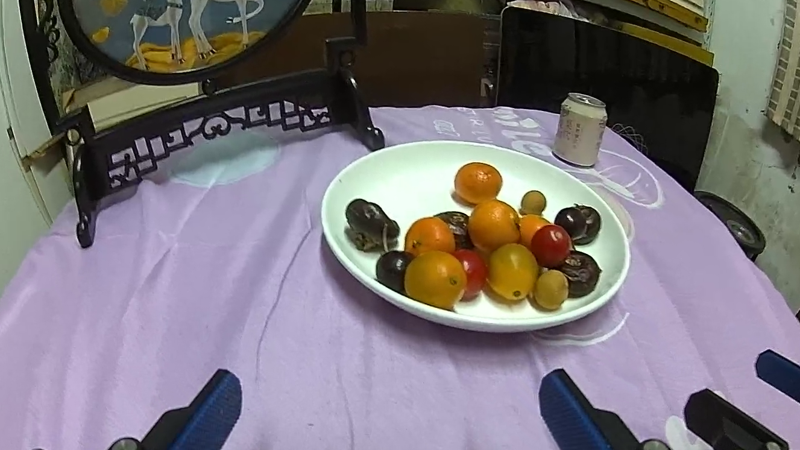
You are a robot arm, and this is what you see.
- gripper opening for the yellow tomato at column 512, row 271 (centimetres): 3.4
- the black panel at column 612, row 63 vs the white oval plate at column 389, row 166 closest: white oval plate
